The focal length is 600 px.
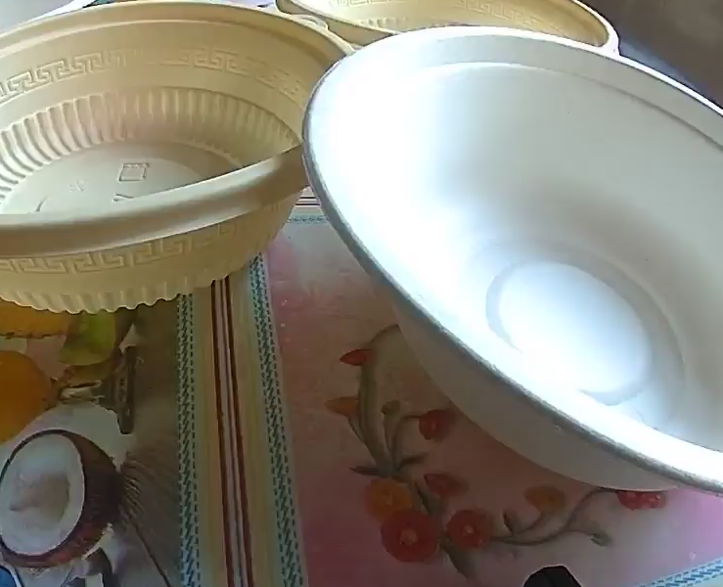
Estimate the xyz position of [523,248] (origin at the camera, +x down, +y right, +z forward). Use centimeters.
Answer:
(-1.5, 5.0, 18.1)

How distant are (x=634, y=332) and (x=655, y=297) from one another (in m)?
0.02

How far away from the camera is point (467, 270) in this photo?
6.62 inches

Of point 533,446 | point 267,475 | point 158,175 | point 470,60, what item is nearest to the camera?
point 533,446

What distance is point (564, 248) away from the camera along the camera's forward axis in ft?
0.59

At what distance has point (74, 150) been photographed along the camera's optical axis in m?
0.20

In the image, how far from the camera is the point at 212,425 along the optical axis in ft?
0.42

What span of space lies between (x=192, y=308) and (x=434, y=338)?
0.282 ft

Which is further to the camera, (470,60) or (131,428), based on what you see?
(470,60)

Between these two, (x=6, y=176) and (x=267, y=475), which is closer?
(x=267, y=475)

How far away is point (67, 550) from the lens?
102 millimetres

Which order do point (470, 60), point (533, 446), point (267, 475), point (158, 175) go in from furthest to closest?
point (158, 175) → point (470, 60) → point (267, 475) → point (533, 446)

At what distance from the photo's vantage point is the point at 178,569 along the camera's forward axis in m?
0.10

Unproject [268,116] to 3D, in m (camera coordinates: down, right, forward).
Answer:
(-0.061, -0.030, 0.199)

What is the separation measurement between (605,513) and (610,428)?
0.07 metres

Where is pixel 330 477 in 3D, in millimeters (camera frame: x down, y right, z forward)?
(39, -6, 123)

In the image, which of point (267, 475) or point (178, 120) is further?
point (178, 120)

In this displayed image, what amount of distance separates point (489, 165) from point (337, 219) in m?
0.09

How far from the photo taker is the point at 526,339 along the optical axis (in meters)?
0.16

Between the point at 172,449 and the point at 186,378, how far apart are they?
20 mm

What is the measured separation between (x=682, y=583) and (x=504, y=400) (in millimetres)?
79

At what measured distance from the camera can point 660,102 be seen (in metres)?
0.17

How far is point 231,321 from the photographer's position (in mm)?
151
